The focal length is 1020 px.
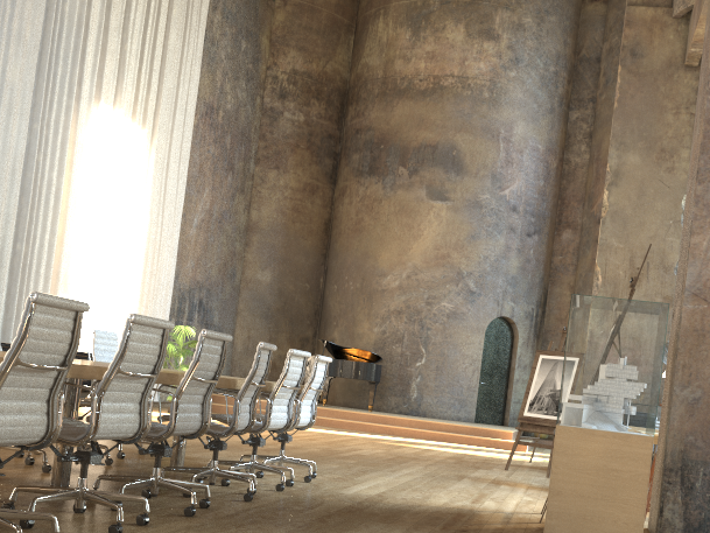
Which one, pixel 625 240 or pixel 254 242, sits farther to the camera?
pixel 254 242

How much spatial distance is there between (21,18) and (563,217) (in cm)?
1309

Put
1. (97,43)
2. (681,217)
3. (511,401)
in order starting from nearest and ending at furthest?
(681,217), (97,43), (511,401)

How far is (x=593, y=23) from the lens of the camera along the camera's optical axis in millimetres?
23125

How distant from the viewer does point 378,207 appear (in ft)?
71.6

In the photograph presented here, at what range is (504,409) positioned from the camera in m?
21.5

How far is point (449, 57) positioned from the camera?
21666mm

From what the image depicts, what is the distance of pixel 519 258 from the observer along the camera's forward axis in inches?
850

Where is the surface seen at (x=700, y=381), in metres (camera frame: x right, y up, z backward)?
(2.39, -0.80, -6.98)

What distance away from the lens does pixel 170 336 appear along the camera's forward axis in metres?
18.7

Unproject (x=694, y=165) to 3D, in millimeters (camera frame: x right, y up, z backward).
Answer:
(2471, 735, -7491)

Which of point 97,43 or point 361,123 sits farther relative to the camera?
point 361,123

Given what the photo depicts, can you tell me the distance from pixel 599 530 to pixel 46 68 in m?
10.1

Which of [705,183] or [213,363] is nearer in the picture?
[213,363]

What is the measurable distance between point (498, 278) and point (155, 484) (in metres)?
16.2

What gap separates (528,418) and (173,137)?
8408 mm

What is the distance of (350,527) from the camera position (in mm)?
5778

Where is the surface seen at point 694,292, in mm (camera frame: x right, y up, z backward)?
(2362, -177, -7075)

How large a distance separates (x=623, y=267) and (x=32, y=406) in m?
11.1

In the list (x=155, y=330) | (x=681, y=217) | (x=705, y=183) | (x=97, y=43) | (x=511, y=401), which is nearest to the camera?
(x=155, y=330)

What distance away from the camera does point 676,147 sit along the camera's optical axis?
46.2 feet

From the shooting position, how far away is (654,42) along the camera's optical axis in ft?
47.1

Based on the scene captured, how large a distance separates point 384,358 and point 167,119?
6.76 m
